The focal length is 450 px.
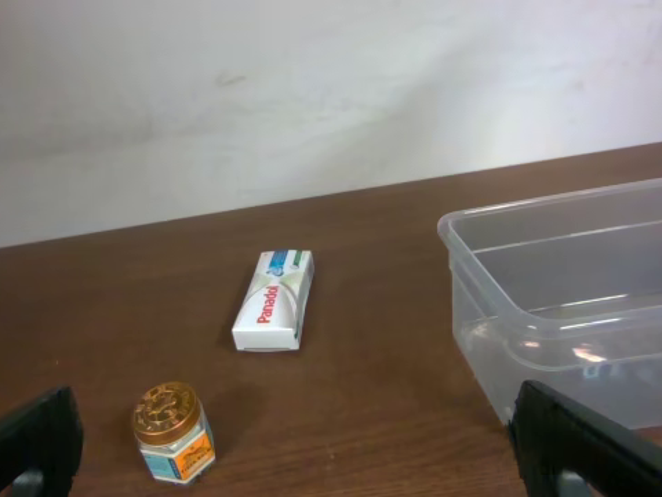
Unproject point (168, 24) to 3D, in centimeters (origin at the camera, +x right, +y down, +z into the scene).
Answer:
(-18.6, -25.7, 50.0)

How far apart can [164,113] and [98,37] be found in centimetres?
10.8

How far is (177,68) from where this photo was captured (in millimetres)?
522

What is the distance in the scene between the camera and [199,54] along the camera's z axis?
0.519m

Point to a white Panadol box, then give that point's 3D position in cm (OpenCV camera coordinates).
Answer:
[276,298], at (-4.6, 4.2, 37.6)

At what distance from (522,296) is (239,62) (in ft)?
1.327

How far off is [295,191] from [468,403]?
390 millimetres

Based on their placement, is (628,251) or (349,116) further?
(349,116)

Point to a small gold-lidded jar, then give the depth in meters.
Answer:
(174, 431), 0.242 meters

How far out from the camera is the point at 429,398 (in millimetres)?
307

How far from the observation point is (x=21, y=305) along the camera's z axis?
45.8 cm

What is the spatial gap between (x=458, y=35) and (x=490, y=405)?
44.4cm

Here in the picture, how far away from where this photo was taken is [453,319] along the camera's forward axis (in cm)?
34.1

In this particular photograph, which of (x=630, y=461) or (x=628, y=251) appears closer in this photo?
(x=630, y=461)

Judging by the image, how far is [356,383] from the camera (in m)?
0.325

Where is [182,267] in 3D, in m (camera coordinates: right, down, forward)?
(-0.167, 0.021, 0.493)

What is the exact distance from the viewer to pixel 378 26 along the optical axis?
1.753 ft

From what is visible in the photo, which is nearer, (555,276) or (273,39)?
(555,276)

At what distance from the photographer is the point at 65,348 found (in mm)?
388
